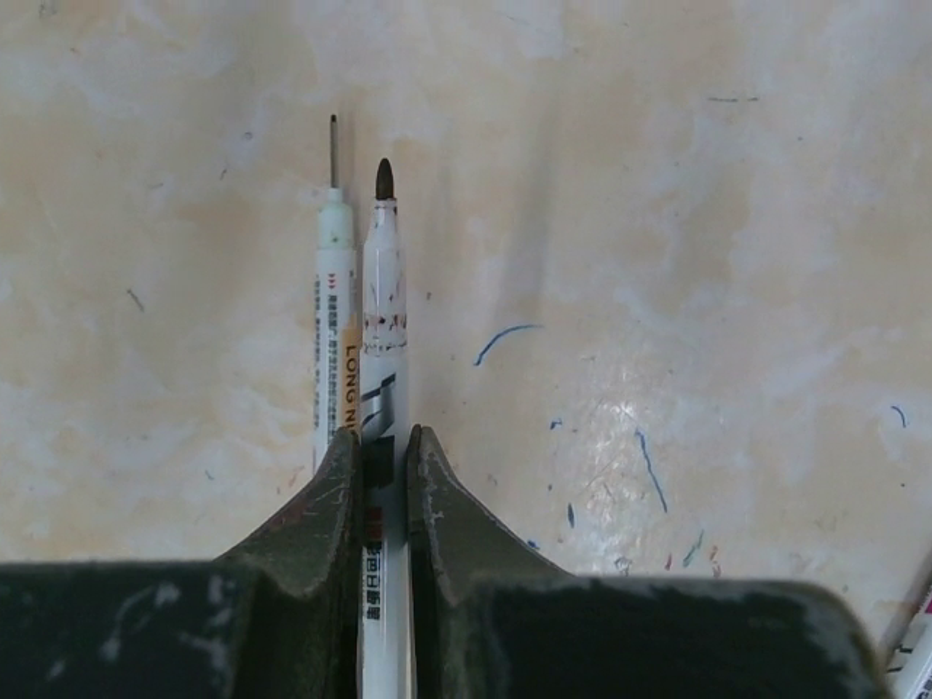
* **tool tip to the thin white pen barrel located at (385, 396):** 1.7 cm
